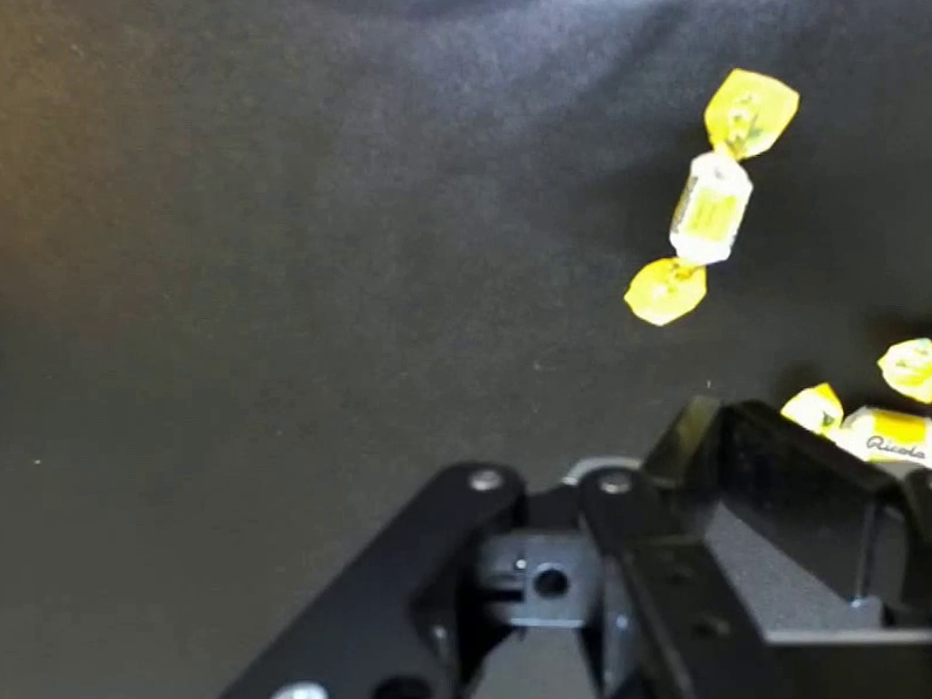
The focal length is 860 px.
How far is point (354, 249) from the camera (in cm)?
22.3
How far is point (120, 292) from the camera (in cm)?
23.5
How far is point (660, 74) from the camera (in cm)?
19.9
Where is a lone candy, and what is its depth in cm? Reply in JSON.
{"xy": [713, 208], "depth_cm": 19.6}
